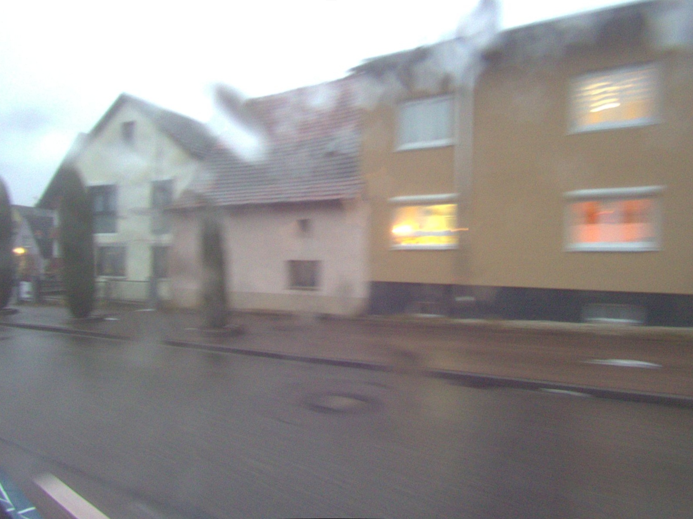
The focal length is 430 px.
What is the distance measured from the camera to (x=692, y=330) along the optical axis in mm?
8156

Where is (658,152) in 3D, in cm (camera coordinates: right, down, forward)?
(624, -208, 881)

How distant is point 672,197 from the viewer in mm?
8740

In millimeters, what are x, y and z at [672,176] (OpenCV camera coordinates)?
(6437, -1593, 8733)

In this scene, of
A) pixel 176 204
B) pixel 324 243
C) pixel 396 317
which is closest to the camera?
pixel 396 317

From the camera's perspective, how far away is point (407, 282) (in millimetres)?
11117

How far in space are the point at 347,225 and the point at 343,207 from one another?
19.6 inches

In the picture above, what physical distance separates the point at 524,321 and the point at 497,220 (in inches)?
91.2

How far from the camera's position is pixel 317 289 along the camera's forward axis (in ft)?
40.6

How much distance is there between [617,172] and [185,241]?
40.8 feet

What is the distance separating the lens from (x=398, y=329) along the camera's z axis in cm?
949

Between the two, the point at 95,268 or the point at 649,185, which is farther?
the point at 95,268

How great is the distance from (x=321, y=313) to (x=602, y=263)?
268 inches

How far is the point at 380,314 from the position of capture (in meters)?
11.4

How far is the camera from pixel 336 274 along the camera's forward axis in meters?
12.0

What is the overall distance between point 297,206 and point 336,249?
176 centimetres

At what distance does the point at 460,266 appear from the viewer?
10510mm

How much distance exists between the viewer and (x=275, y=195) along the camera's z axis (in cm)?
1278

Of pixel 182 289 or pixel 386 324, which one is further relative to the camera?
pixel 182 289

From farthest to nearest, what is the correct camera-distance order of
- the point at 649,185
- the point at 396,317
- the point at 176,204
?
the point at 176,204 → the point at 396,317 → the point at 649,185

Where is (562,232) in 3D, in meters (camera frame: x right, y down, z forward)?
(4.70, -0.57, 9.56)

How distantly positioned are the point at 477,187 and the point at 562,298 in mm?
3053

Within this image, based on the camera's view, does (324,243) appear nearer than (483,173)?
No
